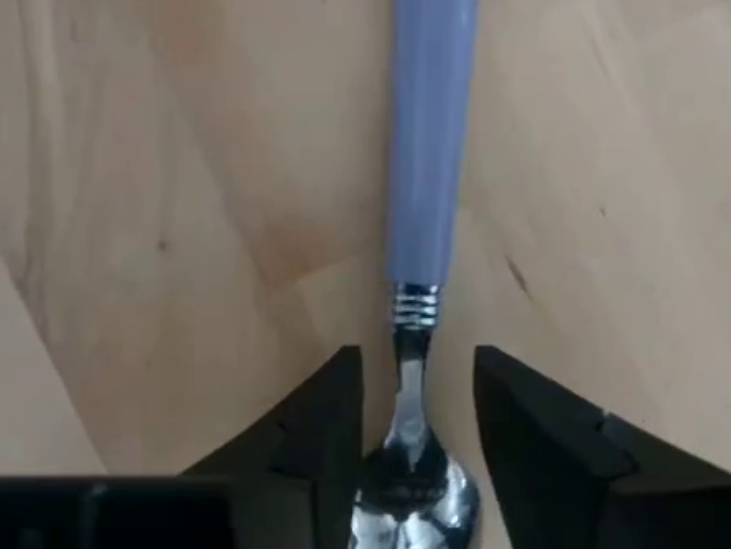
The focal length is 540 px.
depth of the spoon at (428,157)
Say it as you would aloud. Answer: eleven centimetres
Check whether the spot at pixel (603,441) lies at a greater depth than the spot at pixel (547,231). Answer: no
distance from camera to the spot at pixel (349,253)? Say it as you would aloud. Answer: twelve centimetres
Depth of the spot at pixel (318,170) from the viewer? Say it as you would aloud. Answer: twelve centimetres
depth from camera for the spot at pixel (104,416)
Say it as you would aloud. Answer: eleven centimetres
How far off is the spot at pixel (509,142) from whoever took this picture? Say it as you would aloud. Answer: twelve centimetres
